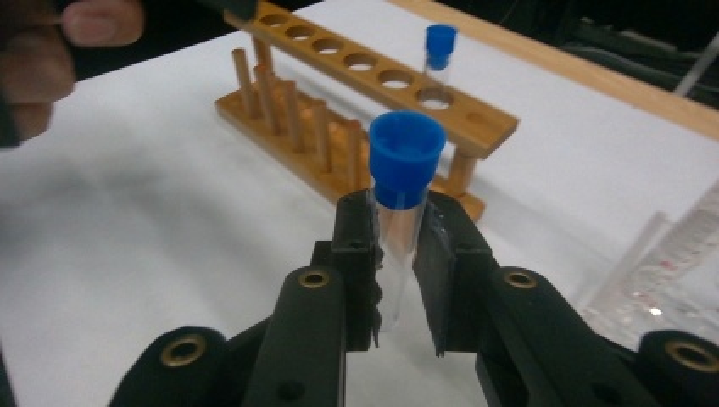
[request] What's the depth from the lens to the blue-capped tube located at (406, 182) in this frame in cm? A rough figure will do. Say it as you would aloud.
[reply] seven centimetres
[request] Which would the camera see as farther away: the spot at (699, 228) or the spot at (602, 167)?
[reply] the spot at (602, 167)
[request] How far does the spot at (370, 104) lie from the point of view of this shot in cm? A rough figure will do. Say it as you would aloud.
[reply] thirty-five centimetres
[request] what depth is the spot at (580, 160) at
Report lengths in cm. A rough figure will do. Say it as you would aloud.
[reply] thirty-one centimetres
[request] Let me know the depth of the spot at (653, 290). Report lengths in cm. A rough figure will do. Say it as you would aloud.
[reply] fifteen centimetres
